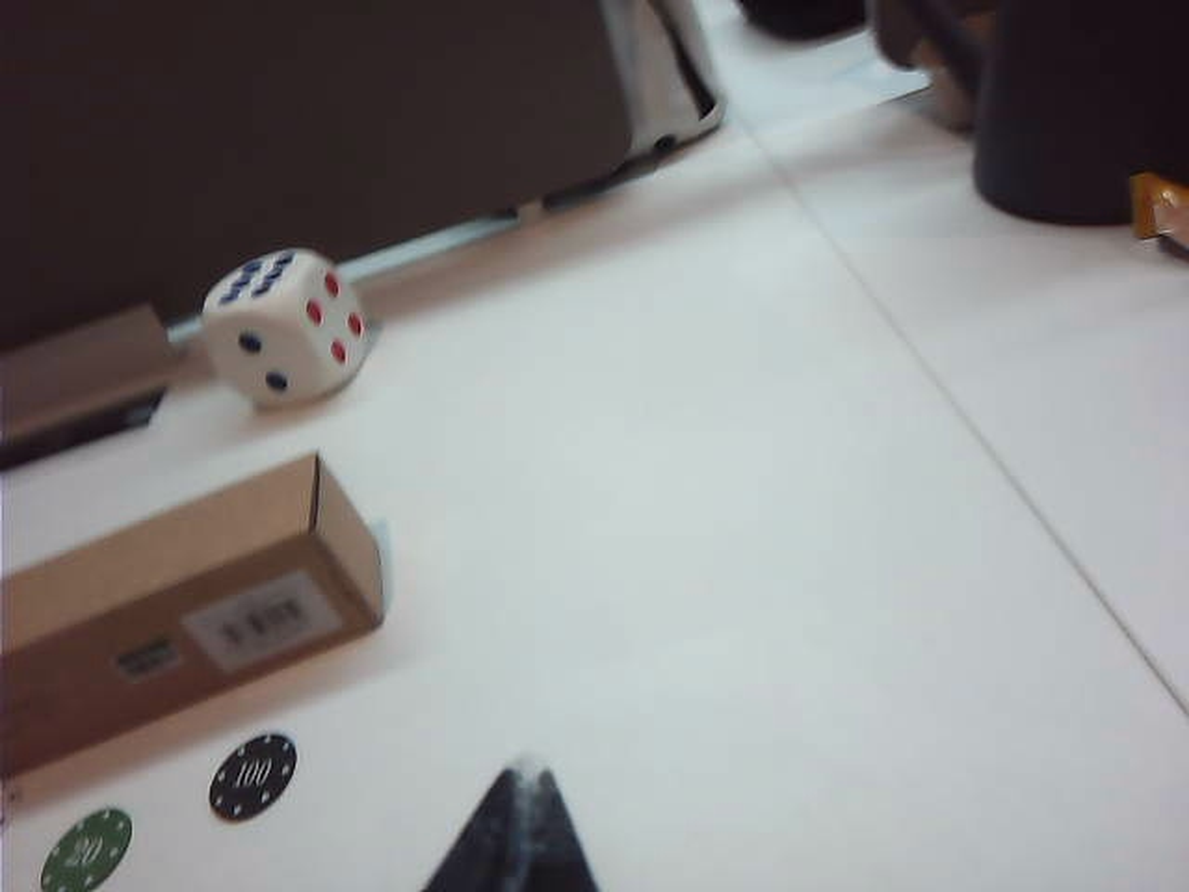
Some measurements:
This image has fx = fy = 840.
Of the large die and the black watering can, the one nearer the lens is the black watering can.
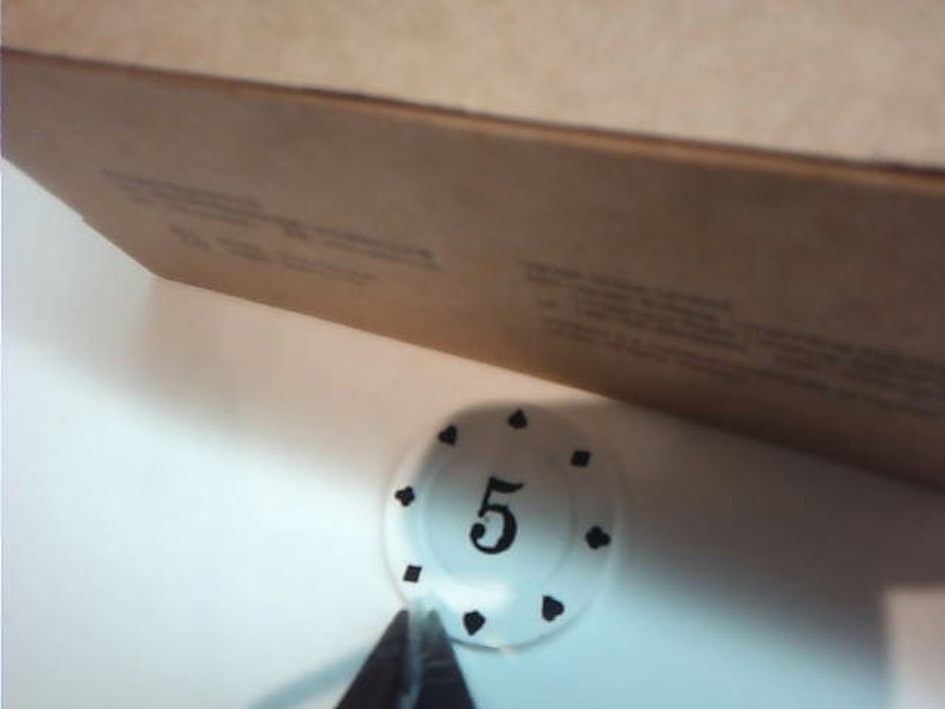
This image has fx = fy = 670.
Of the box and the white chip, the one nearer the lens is the box.
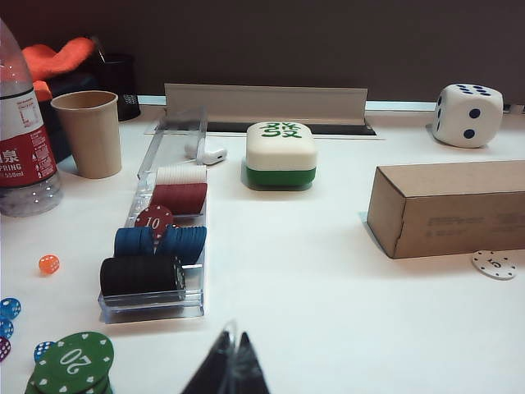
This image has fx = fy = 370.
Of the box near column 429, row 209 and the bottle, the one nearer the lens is the box.
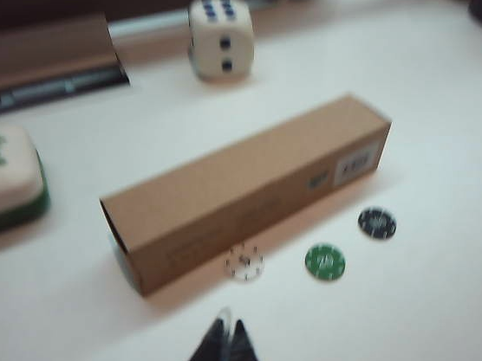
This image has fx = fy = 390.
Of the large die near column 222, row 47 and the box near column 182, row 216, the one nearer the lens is the box.
